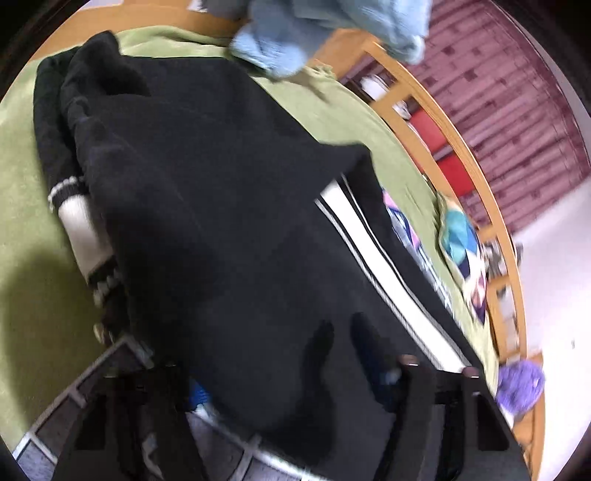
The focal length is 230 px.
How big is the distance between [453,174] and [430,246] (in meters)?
1.633

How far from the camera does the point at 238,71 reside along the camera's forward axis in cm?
19.3

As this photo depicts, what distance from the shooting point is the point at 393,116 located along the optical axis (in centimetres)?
65.8

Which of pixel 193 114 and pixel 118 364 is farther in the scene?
pixel 193 114

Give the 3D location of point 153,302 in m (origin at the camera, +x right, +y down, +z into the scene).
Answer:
(-0.059, 0.019, 0.083)

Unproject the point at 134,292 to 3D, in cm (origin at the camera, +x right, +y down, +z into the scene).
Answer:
(-6.8, 1.5, 8.1)

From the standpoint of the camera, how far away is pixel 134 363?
71 millimetres

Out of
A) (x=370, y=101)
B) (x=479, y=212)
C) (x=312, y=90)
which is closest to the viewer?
(x=312, y=90)

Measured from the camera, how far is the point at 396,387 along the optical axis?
64mm

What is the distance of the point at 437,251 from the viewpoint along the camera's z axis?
481mm

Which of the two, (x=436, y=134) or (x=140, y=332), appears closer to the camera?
(x=140, y=332)

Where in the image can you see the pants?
(221, 192)

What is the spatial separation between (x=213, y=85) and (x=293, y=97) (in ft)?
0.655

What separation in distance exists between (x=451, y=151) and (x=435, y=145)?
0.541 feet

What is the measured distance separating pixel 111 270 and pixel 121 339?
31mm

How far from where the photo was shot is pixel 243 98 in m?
0.177

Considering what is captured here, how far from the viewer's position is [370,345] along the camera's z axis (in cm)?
8.8

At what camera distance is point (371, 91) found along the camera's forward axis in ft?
3.999
